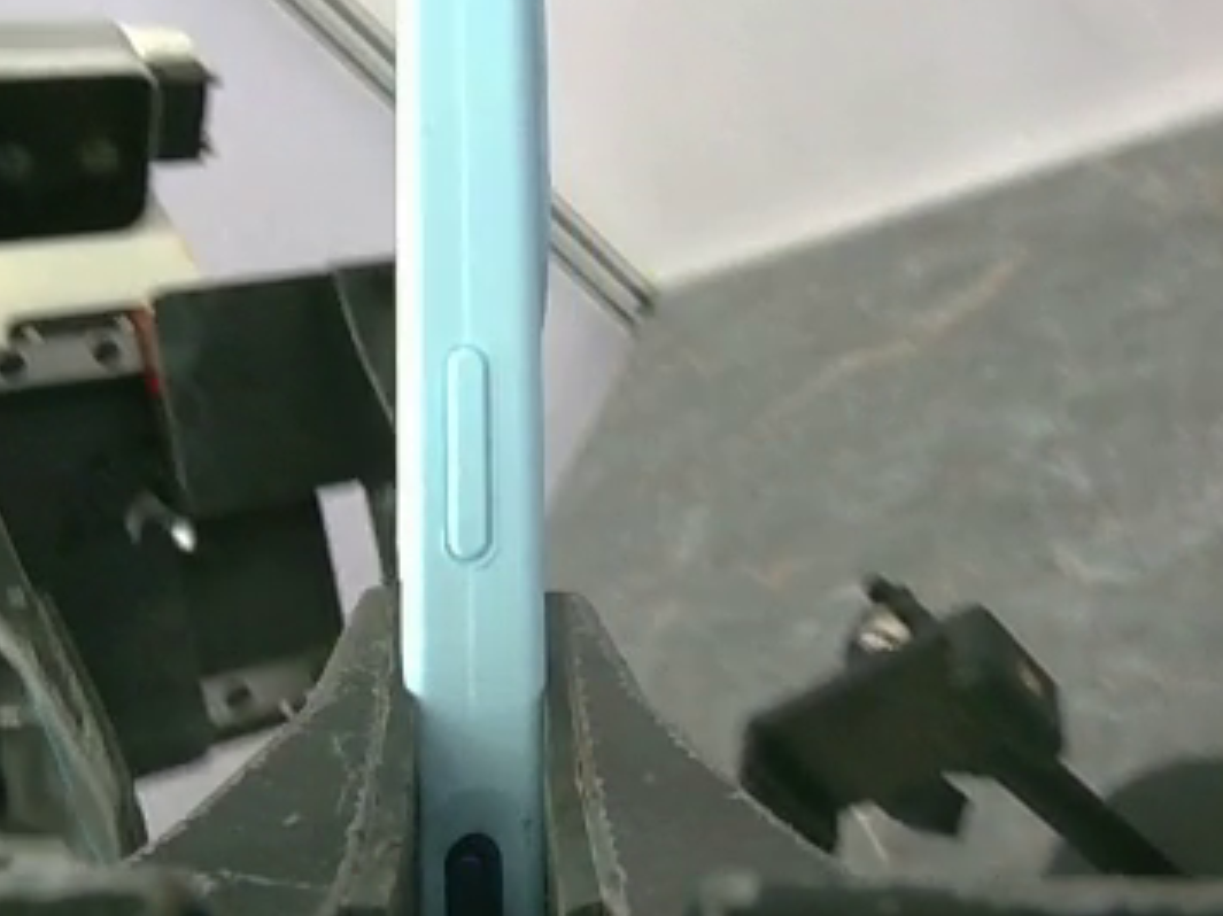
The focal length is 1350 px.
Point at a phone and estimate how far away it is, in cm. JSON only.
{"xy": [466, 12], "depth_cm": 11.8}
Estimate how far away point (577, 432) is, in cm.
105.4
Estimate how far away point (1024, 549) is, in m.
0.582
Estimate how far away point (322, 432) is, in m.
0.300
